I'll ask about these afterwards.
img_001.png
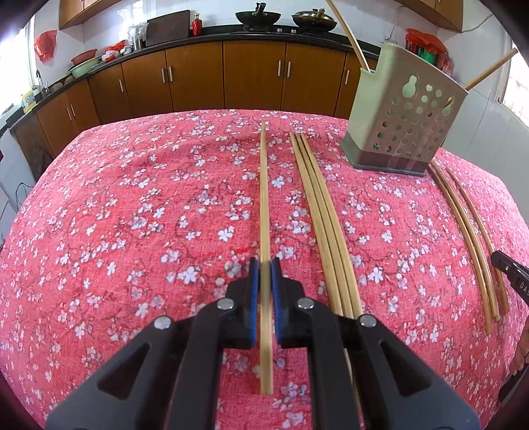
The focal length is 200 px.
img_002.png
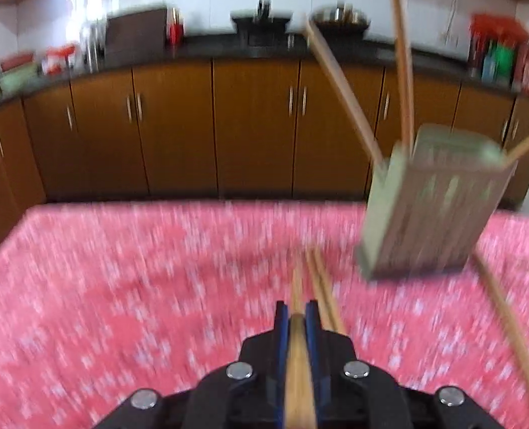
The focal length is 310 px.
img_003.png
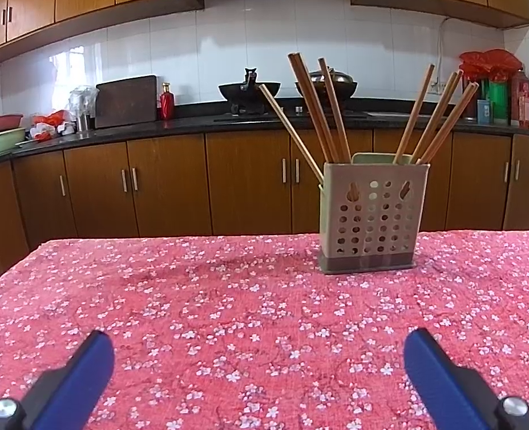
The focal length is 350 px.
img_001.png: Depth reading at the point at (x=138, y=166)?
18.8 cm
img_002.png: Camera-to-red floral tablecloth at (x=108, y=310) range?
25.7 cm
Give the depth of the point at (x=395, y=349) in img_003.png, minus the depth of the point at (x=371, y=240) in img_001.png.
14.2 cm
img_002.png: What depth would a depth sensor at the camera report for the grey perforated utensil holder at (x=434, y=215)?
24.6 cm
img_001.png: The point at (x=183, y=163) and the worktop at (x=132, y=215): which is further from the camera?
The point at (x=183, y=163)
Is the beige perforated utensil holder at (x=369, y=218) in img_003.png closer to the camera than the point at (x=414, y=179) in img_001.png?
No
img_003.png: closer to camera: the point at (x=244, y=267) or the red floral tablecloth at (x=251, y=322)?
The red floral tablecloth at (x=251, y=322)
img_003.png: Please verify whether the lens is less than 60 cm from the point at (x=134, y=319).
Yes
